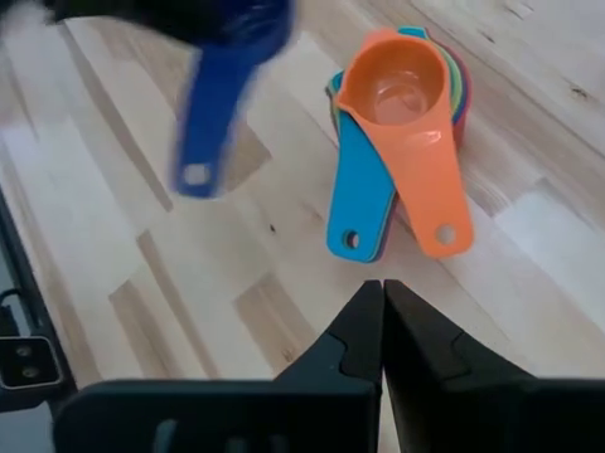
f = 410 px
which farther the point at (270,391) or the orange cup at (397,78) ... the orange cup at (397,78)
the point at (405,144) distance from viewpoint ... 0.215 meters
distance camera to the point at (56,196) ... 0.409 meters
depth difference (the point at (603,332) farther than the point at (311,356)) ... 0.148 meters
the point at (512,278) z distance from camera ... 0.240 meters
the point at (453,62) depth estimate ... 0.223 meters
